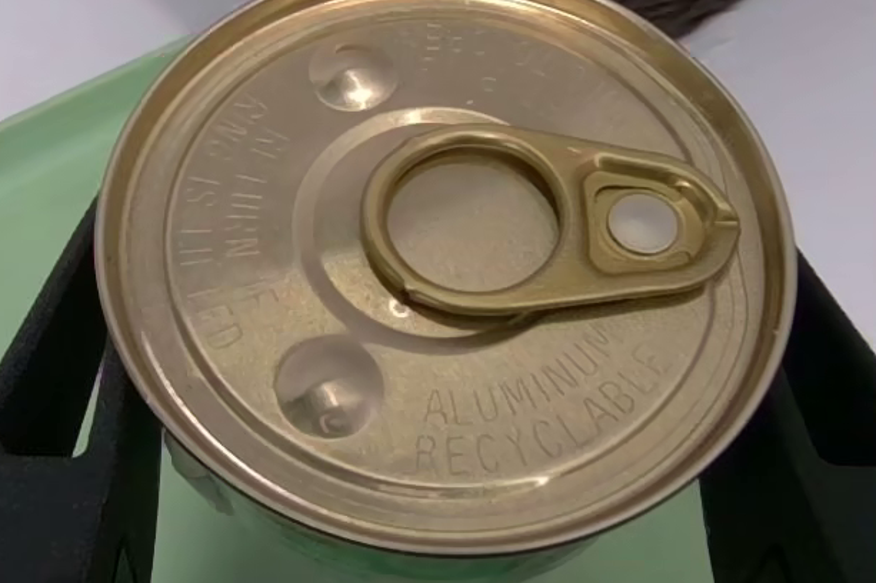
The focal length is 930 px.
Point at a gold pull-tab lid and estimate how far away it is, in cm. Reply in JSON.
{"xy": [645, 243], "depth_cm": 8.9}
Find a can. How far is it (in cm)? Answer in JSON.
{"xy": [448, 236], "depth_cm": 9.1}
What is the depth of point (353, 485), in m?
0.079
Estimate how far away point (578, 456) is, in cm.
8.0
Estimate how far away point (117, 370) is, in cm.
9.0
